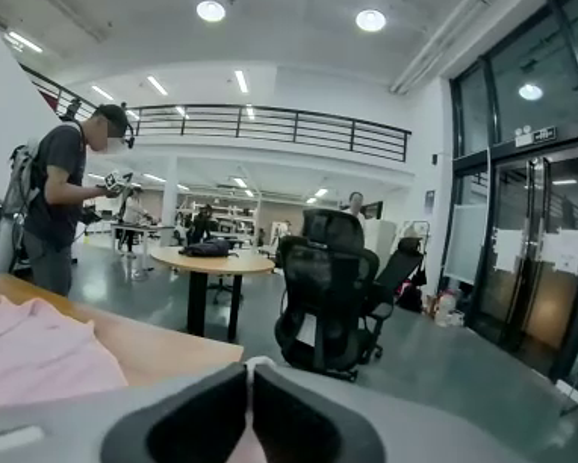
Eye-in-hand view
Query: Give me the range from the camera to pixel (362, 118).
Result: 5.19 meters
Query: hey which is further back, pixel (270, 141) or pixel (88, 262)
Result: pixel (270, 141)
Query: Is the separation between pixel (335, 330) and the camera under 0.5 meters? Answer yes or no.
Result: no
